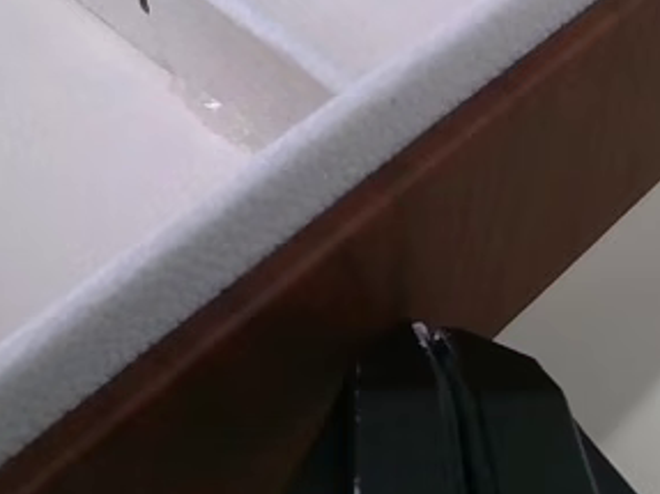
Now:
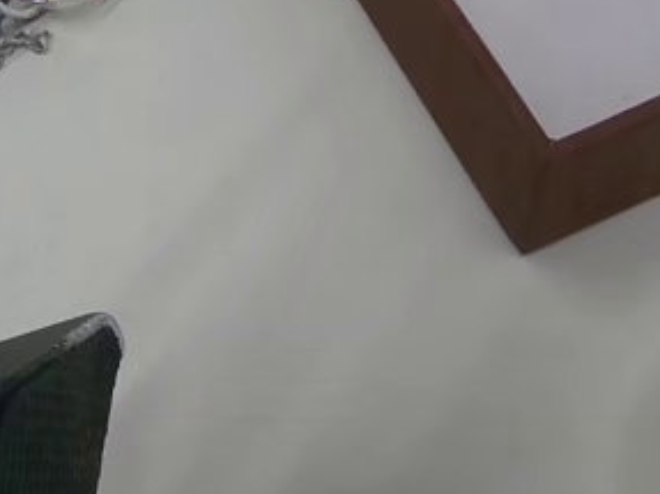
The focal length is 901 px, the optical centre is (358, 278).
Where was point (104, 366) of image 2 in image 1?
on the gripper
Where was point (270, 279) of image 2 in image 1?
out of view
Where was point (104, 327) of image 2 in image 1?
on the gripper
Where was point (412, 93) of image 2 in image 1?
out of view
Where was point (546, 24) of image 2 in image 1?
out of view
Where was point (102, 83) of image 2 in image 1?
out of view
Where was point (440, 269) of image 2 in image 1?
out of view
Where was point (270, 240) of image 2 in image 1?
out of view
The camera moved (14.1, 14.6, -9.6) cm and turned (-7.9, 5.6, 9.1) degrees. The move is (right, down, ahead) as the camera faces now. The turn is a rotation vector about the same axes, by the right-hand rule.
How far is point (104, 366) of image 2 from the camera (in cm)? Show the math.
Same point in image 1: it moves with the camera, so can't triangulate
Estimated depth ≈ 9.9 cm
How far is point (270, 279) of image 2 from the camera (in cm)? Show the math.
Same point in image 1: out of view, so can't triangulate
Estimated depth ≈ 14.4 cm
